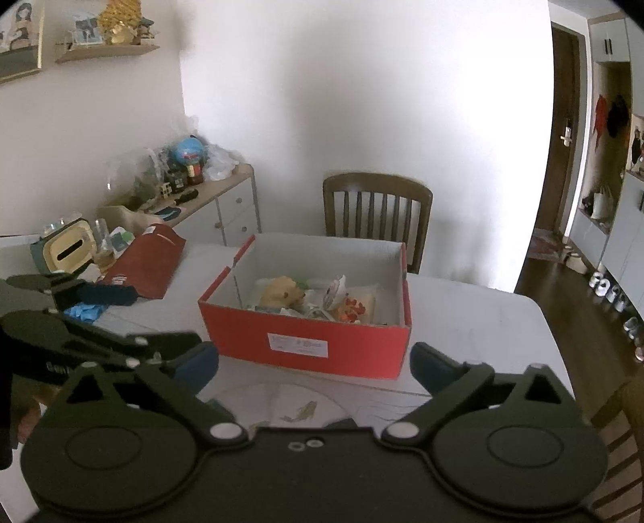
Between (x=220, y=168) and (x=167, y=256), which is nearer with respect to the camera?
(x=167, y=256)

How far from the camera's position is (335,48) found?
2.890 feet

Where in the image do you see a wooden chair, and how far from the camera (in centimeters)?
[377,215], 121.7 centimeters

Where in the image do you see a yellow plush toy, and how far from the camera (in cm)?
[281,296], 45.7 cm

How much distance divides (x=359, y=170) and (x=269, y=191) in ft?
1.37

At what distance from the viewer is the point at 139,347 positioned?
143 mm

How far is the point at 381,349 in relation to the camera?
1.112ft

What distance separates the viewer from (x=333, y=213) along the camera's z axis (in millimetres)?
1237

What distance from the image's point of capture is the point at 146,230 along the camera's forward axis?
67.8 cm

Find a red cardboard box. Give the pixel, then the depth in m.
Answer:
(314, 345), 0.364 m

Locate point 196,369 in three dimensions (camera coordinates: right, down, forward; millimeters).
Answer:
(-45, 36, 101)

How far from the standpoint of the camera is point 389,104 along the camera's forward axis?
3.143ft

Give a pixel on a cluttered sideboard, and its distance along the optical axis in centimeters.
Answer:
(225,200), 109.7 centimeters

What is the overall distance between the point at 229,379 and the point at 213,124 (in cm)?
118.9

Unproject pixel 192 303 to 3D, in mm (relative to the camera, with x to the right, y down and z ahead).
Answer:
(-240, 59, 545)

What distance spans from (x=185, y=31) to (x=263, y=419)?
1.51m

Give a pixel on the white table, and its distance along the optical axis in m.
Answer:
[474,314], 0.472 m

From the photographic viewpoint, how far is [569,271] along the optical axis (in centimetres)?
178.8

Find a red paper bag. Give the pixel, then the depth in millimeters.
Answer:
(149, 261), 610 millimeters

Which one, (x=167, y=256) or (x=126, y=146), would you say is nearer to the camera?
(x=167, y=256)

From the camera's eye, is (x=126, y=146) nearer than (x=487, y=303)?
No

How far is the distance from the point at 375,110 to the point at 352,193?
359 millimetres

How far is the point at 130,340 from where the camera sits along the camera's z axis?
0.14 meters
